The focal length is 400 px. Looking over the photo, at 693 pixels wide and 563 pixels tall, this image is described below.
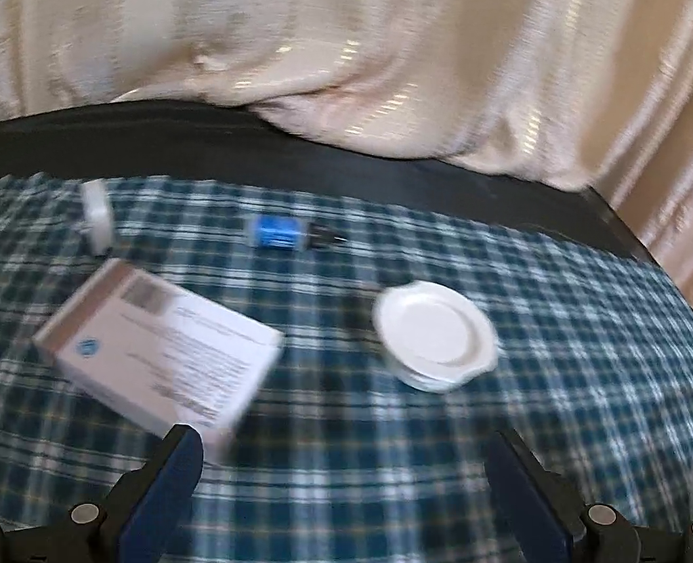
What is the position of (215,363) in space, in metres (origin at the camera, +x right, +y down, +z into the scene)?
(-0.053, 0.033, 0.156)

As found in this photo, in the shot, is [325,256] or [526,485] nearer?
[526,485]

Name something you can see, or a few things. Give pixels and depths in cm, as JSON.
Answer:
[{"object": "white box", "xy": [163, 347], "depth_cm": 15.5}, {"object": "white lid", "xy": [436, 334], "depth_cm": 19.9}, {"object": "small blue bottle", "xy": [281, 232], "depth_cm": 23.5}]

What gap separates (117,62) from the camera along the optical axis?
310 mm

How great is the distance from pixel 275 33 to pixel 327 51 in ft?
0.18

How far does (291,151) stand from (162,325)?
0.23 m

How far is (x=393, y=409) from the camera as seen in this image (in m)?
0.18

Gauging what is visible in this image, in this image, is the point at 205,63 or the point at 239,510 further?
the point at 205,63

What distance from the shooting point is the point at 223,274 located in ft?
0.73

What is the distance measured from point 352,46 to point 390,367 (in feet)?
0.95

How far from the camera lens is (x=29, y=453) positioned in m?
0.12

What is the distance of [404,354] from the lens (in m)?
0.18

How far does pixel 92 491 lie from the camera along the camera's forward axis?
4.71 inches

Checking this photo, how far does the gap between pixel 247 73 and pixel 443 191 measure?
8.49 inches

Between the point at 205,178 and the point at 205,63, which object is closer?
the point at 205,178

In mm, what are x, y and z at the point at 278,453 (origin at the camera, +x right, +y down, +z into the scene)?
(-28, 71, 154)

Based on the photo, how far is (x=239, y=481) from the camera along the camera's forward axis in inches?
5.57

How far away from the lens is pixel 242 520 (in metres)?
0.13
